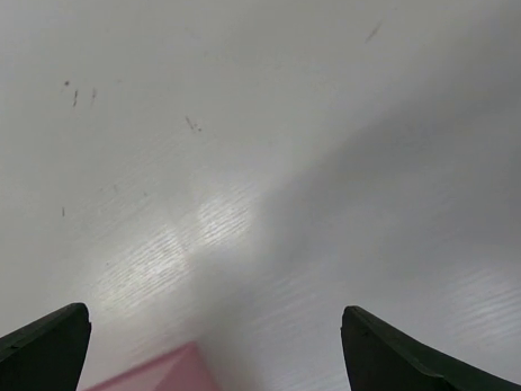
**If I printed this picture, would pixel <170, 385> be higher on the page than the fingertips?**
No

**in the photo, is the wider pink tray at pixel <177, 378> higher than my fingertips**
No

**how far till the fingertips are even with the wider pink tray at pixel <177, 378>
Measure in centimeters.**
Approx. 4.2 centimeters

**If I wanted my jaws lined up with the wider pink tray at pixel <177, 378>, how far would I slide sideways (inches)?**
1.1 inches to the left

